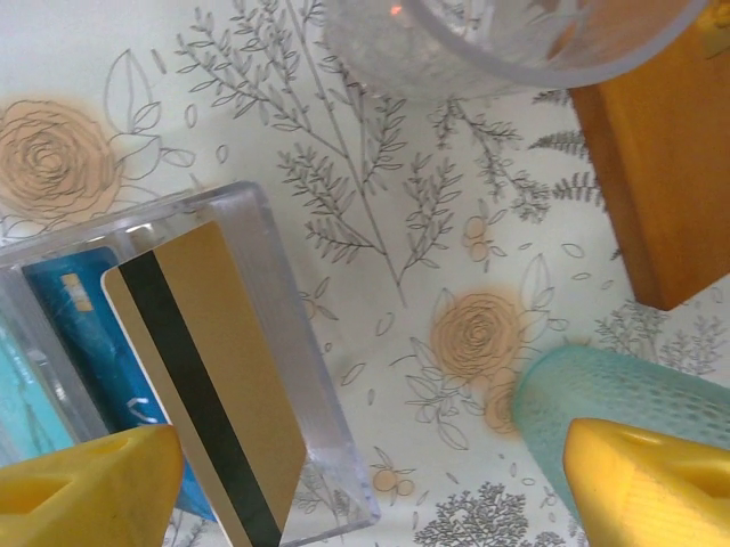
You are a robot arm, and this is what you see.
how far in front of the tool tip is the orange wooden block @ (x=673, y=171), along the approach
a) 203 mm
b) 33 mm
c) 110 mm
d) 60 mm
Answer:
c
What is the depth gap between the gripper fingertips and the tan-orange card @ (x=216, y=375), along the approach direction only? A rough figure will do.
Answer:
24 mm
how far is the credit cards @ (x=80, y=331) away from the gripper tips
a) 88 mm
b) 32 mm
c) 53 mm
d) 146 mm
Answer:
a
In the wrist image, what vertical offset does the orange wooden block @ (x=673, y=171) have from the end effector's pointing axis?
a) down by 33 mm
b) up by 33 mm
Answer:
b
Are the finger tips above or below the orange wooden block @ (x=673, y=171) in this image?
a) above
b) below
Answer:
b
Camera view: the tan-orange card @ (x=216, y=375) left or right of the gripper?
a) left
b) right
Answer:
a
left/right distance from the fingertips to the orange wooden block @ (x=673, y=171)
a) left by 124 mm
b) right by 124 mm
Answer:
b
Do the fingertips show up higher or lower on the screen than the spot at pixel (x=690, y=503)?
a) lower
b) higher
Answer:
b
